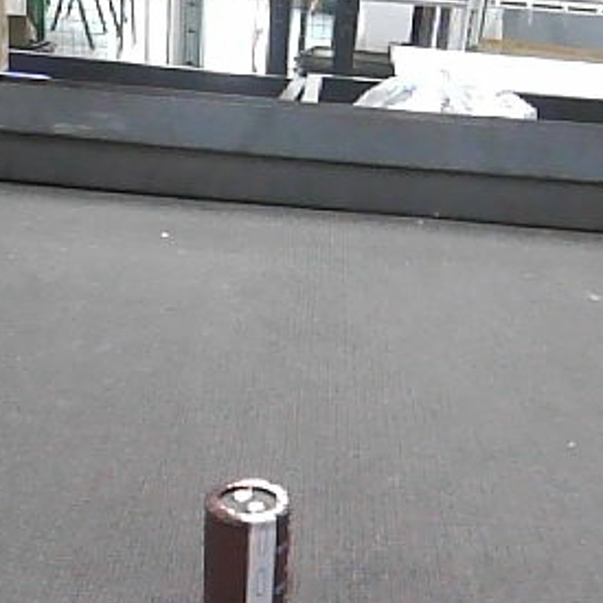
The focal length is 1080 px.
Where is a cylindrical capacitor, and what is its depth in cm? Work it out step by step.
Pixel: (248, 512)
Edge pixels: (205, 551), (288, 551)
Size in pixels = 288 - 205 = 83 px
Real size ≈ 2.8 cm
Depth = focal length · real size / size in pixels = 1080 · 2.8 / 83 = 36.4 cm
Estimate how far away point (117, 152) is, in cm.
88.0
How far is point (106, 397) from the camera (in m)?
0.54
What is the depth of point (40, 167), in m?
0.89
